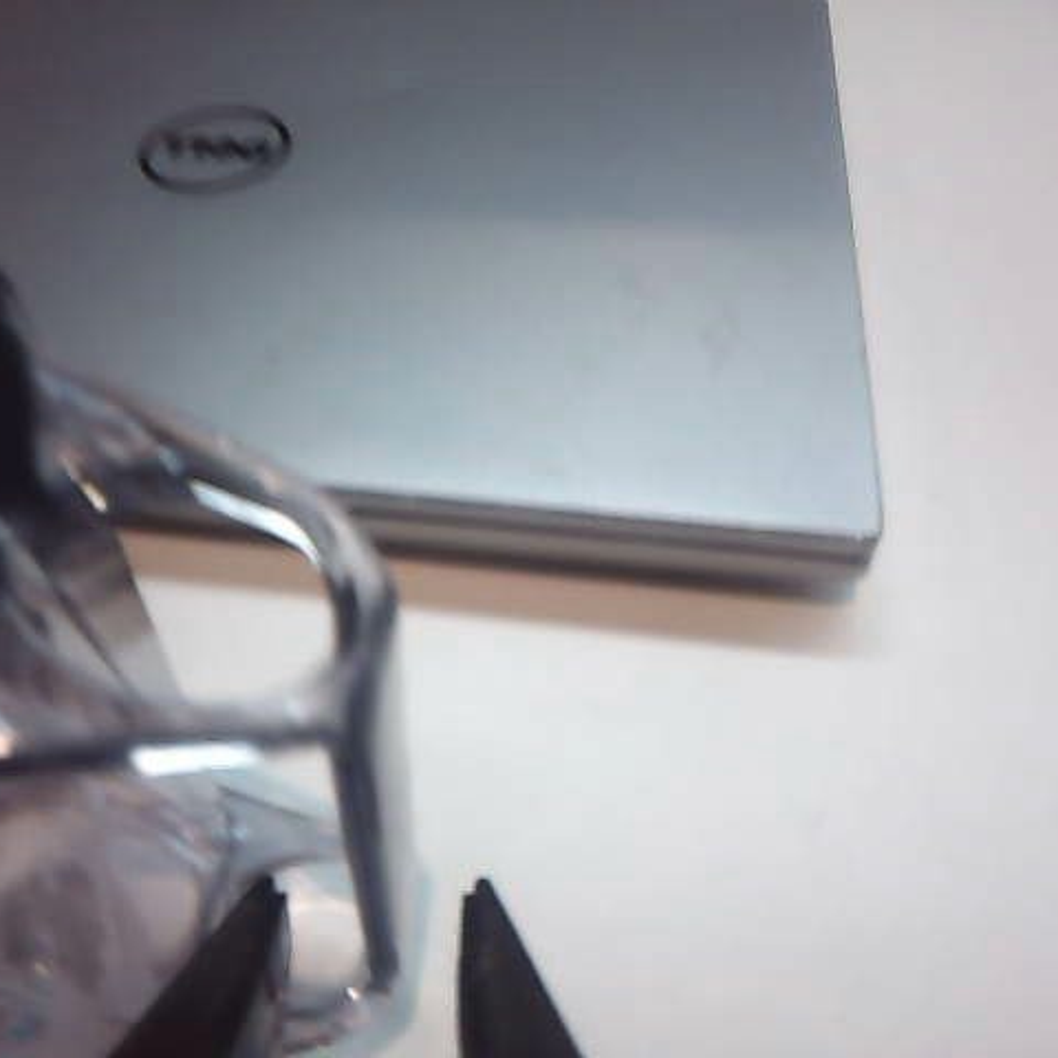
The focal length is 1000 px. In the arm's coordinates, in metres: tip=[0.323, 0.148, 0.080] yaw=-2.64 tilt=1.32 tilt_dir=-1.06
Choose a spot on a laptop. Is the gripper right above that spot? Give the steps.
Laptop: pixel (499, 263)
Spot straight below the gripper: below the picture
Offset right in the picture ≈ 0.011 m
Offset up in the picture ≈ 0.163 m
Picture right, in the arm's axes = (cos(yaw), sin(yaw)) = (cos(-2.64), sin(-2.64)) = (-0.877, -0.481)
Picture up, in the arm's axes = (-sin(yaw), cos(yaw)) = (0.481, -0.877)
Move = offset right * picture right + offset up * picture up = 0.011 * (-0.877, -0.481) + 0.163 * (0.481, -0.877) = (0.069, -0.148) m
New position = tip + move = (0.323, 0.148) + (0.069, -0.148) = (0.392, 0.000) m
Distance to move = sqrt(0.069^2 + (-0.148)^2) = 0.163 m
Lined up (within 0.02 m)? 0.163 >= 0.02, so no
